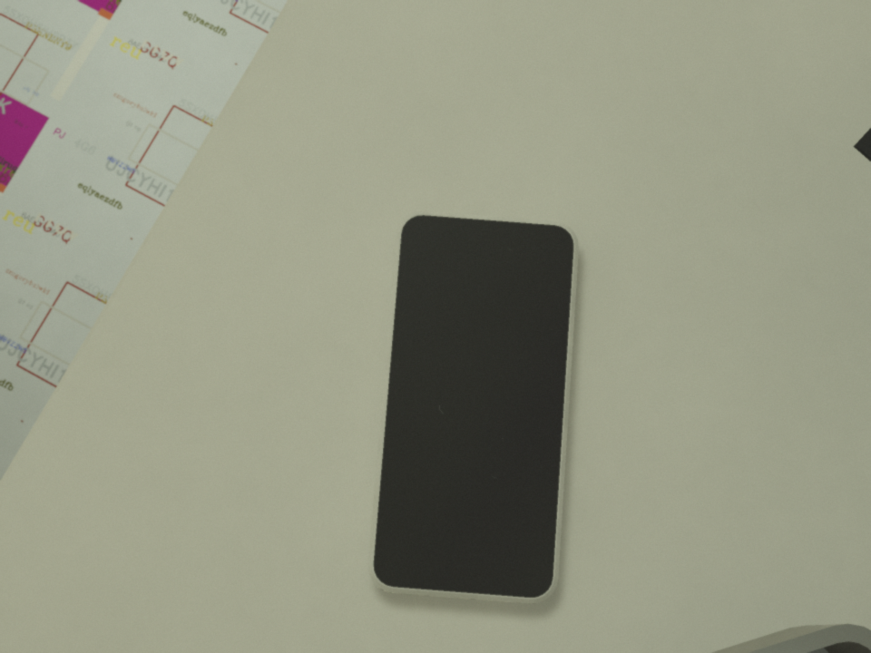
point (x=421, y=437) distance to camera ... 59.7cm
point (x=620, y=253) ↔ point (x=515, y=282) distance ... 4.4cm
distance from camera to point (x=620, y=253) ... 61.9cm
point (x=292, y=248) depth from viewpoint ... 61.9cm
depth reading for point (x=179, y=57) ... 133.5cm
